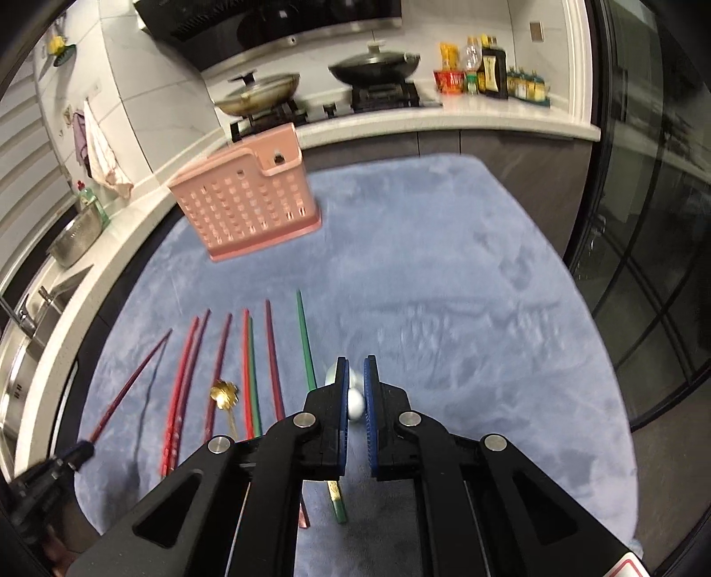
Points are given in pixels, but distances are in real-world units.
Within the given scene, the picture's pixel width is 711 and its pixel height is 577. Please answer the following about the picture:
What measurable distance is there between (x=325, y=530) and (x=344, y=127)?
0.760 m

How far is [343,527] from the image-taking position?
5.83 inches

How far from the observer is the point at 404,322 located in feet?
0.841

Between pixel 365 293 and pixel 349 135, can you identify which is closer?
pixel 365 293

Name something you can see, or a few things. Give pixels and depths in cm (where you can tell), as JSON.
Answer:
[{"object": "blue mat", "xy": [445, 289], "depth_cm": 27.2}, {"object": "pale ceramic spoon", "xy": [355, 401]}, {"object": "glass door", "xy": [658, 265]}]

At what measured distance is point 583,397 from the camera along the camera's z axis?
0.166m

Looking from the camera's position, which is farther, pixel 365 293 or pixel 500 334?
pixel 365 293

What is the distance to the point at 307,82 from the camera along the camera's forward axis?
36.39 inches

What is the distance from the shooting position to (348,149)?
2.176ft

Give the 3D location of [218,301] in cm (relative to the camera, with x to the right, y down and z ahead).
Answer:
(-18.1, 0.3, 32.9)

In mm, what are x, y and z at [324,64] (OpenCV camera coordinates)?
(-143, -1009, 861)

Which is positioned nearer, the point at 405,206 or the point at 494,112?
the point at 405,206

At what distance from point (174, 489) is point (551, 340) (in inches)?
10.94

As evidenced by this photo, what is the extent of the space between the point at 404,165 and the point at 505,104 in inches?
23.79

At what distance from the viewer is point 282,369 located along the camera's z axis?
24.8 centimetres

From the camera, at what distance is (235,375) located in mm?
252

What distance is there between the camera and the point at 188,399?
24.0cm

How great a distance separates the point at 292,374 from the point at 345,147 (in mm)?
630
